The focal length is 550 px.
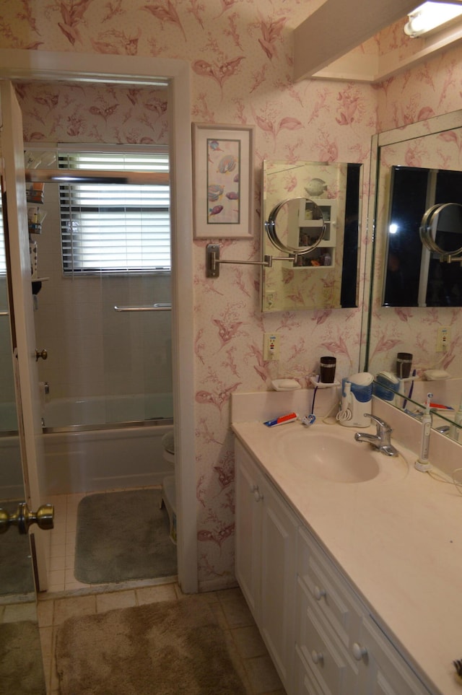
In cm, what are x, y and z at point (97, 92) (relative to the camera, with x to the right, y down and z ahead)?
(-75, -143, 312)

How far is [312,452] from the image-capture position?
83.1 inches

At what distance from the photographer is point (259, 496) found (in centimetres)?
195

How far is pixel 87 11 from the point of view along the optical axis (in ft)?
6.22

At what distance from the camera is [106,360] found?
3795mm

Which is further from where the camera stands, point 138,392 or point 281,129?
point 138,392

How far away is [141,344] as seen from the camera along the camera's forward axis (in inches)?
146

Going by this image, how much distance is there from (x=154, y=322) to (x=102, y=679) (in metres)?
2.21

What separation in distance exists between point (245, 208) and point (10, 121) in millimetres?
911

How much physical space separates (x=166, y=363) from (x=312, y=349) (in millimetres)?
1593

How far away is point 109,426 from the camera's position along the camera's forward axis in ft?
11.2

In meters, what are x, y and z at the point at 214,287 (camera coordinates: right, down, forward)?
(-0.07, -0.23, 2.17)

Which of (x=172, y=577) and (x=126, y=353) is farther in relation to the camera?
(x=126, y=353)

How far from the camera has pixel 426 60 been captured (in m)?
1.89

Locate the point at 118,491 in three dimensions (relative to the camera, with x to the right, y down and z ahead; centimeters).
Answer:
(-68, 87, 336)

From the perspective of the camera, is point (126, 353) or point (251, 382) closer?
point (251, 382)

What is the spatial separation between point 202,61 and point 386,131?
74 centimetres

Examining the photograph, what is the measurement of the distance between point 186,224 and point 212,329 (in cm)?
42

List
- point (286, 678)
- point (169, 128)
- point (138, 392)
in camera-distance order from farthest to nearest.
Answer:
point (138, 392) > point (169, 128) > point (286, 678)

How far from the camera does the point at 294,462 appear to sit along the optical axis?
6.75ft

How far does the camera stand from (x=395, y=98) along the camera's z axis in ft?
6.79

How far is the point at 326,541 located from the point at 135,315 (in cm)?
259

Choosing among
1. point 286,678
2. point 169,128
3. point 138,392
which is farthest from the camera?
point 138,392
